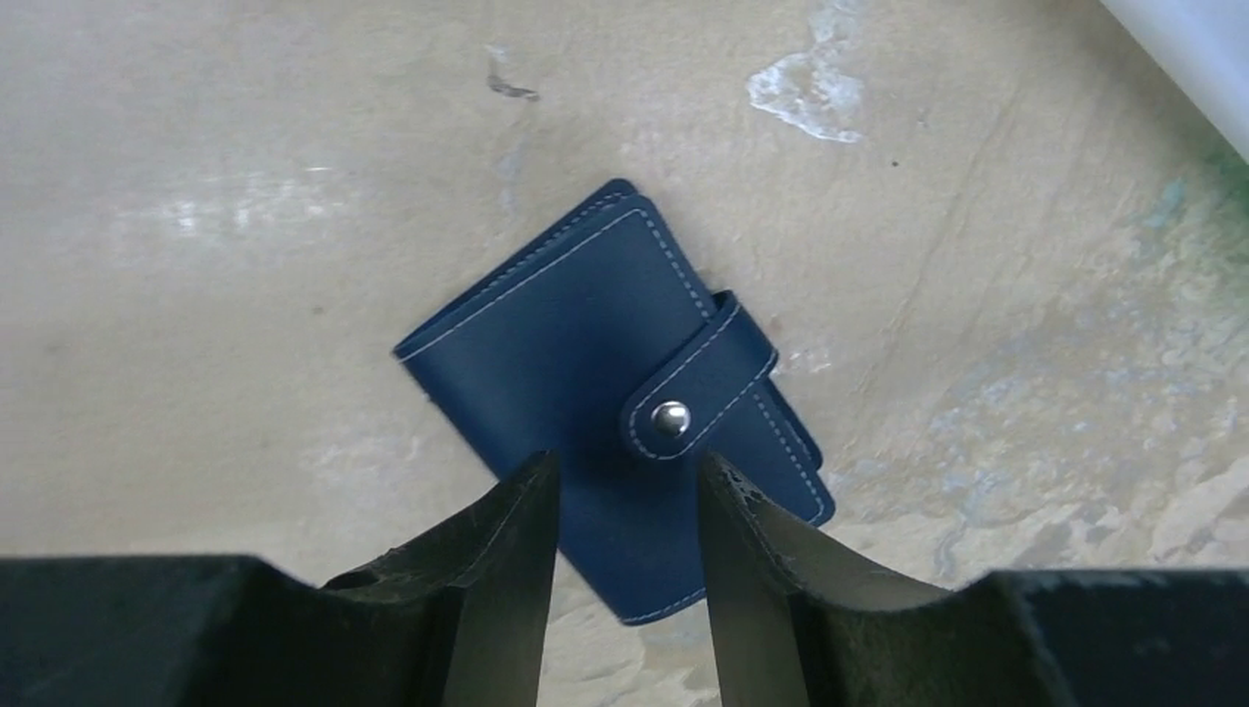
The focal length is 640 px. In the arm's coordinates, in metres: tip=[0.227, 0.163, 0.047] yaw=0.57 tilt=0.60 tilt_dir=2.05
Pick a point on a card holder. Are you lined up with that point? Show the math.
Card holder: at (586, 360)
Spot straight below the gripper: (624, 447)
Error right in the picture ≈ -0.010 m
Error up in the picture ≈ 0.023 m
Picture right, in the arm's axes = (cos(yaw), sin(yaw)) = (cos(0.57), sin(0.57)) = (0.842, 0.540)
Picture up, in the arm's axes = (-sin(yaw), cos(yaw)) = (-0.540, 0.842)
Move = error right · picture right + error up · picture up = -0.010 · (0.842, 0.540) + 0.023 · (-0.540, 0.842) = (-0.021, 0.014) m
Target = tip + move = (0.227, 0.163) + (-0.021, 0.014) = (0.206, 0.177) m
Distance to move = √((-0.021)² + 0.014²) = 0.025 m
Lined up (within 0.02 m)? 0.025 ≥ 0.02, so no
